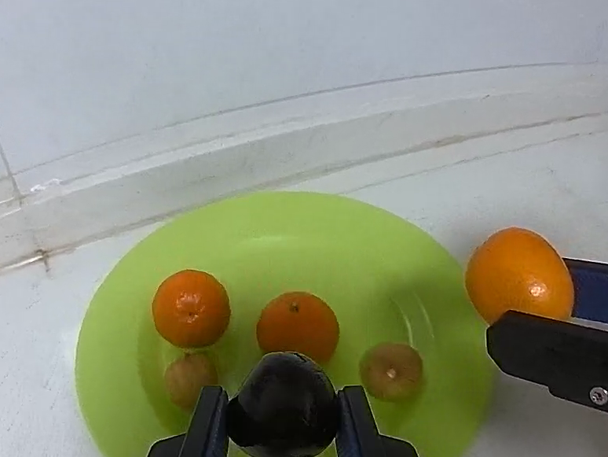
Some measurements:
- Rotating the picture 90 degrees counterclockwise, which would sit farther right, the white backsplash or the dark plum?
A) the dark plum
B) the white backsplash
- A) the dark plum
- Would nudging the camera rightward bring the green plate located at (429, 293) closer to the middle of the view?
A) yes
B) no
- A) yes
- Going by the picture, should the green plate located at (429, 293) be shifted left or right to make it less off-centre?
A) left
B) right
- A) left
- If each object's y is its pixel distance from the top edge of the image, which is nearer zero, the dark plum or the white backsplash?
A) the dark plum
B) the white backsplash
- B) the white backsplash
